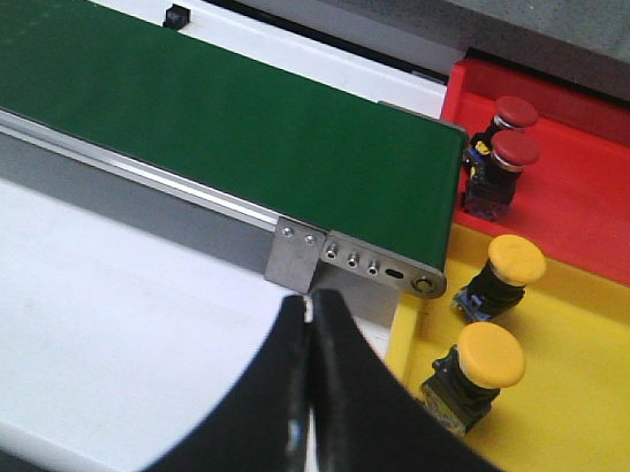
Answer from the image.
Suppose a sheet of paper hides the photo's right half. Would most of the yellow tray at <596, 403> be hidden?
yes

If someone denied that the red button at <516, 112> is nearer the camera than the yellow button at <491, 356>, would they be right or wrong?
right

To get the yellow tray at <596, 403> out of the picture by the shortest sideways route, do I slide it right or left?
right

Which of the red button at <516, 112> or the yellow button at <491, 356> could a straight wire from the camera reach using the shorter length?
the yellow button

